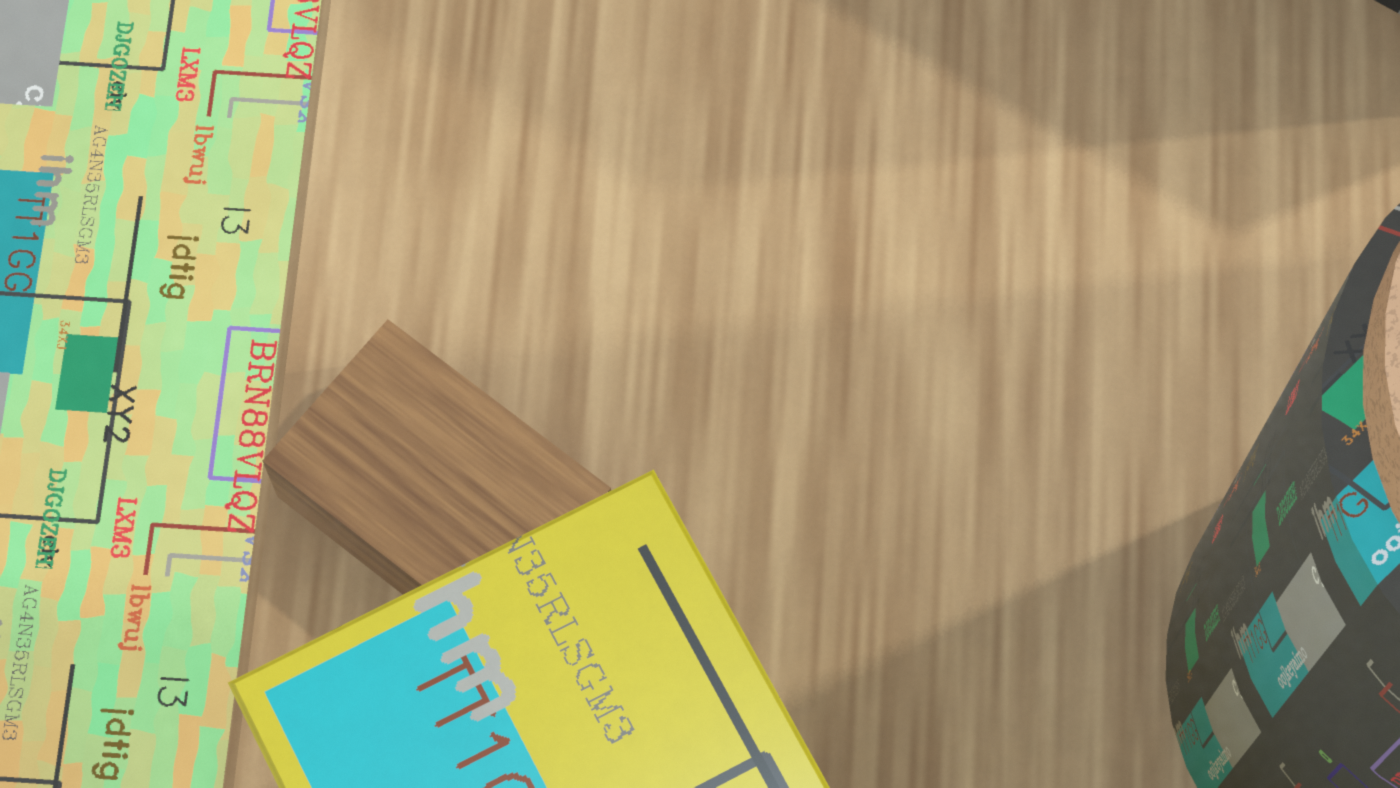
farther object (the spot at (1346, 562) | the spot at (431, 53)): spot at (431, 53)
Euclidean distance the spot at (1258, 715) to the spot at (1346, 562) (centimeters): 6.2
point-to-point distance the spot at (1196, 725)–the block at (420, 465) (centimeters): 12.1
distance camera to the spot at (178, 200) (centimeters): 130.4
the block at (420, 465) distance to camera (centimeters): 44.0
range the spot at (288, 713) to the spot at (1235, 534) (centimeters): 12.6
depth to the spot at (1258, 715) (centimeters): 39.1
the spot at (1196, 725) distance from lens (centimeters): 42.4
